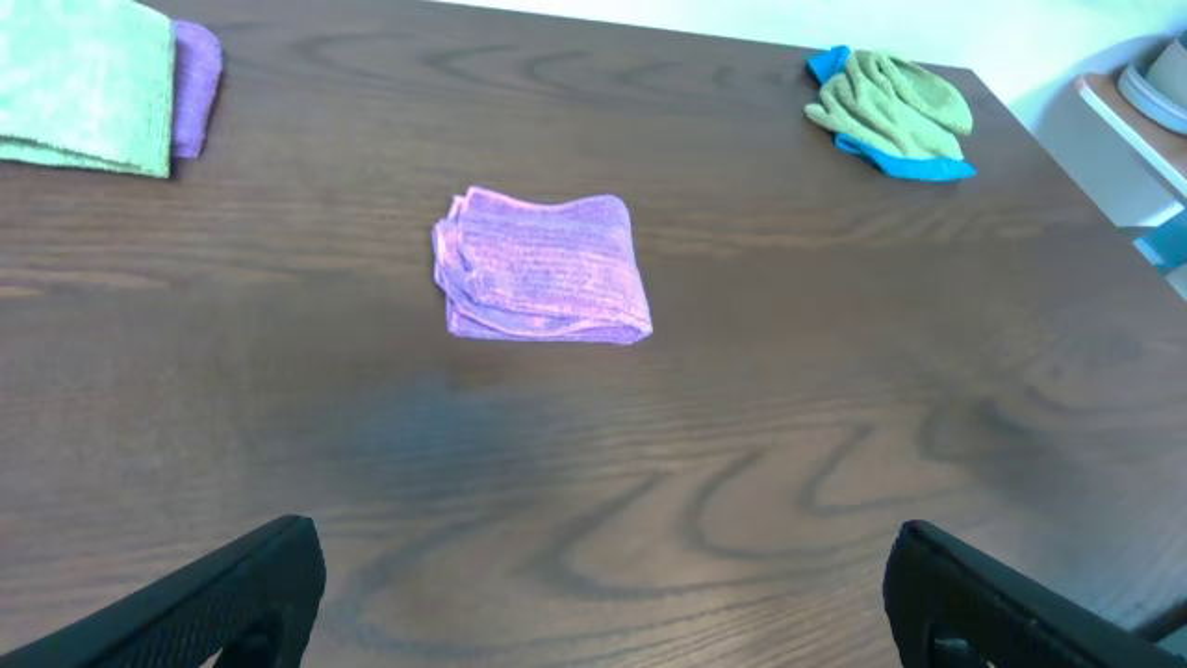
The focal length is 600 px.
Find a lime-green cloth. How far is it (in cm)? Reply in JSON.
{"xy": [887, 104], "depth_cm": 69.6}
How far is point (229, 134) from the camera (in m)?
0.444
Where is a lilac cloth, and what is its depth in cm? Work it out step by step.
Location: (533, 271)
Edge pixels: (437, 261), (637, 269)
Span in the image = √((637 − 437)² + (269 − 261)²) = 200 px
Physical span ≈ 14.1 cm
Distance = focal length × physical span / span in the image = 600 × 14.1 / 200 = 42.3 cm
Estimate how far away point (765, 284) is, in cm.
53.3
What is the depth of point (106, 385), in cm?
32.7
